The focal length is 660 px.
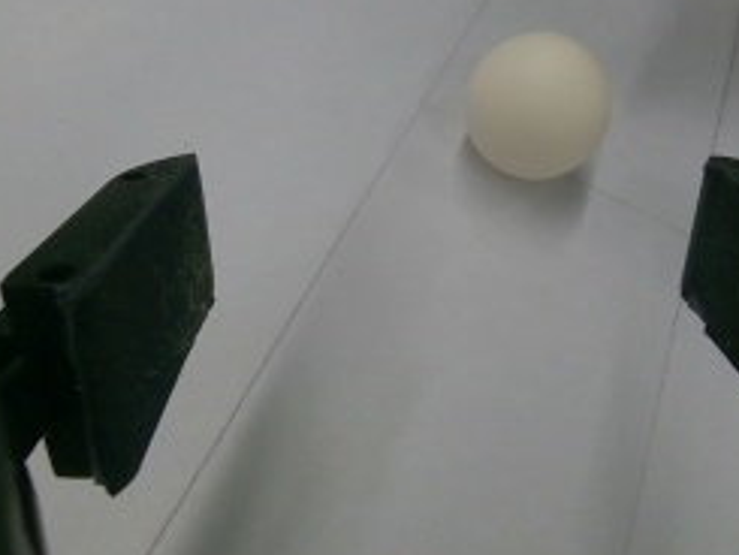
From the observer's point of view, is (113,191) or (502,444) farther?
(502,444)

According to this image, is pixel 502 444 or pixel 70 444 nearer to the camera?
pixel 70 444

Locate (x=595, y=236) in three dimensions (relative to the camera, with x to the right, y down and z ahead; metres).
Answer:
(0.066, -0.012, 0.186)

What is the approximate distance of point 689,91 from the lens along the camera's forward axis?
22.5 centimetres

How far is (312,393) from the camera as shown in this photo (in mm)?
151

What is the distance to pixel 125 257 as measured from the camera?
0.267 feet

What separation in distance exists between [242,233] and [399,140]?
56 mm

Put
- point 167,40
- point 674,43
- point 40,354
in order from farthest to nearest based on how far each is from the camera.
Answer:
point 674,43 → point 167,40 → point 40,354

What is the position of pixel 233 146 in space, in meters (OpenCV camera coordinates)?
(-0.037, -0.036, 0.181)

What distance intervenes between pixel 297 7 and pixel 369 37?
2.6 centimetres

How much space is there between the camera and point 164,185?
94 mm

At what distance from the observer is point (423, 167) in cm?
18.8

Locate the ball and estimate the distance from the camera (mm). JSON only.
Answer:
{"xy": [538, 104], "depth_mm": 161}

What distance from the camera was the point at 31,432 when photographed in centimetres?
7.5

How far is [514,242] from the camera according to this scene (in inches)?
7.10

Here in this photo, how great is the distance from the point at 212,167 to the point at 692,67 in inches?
7.00

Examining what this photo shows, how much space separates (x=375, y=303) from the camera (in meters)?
0.17

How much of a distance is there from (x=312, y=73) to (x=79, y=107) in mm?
66
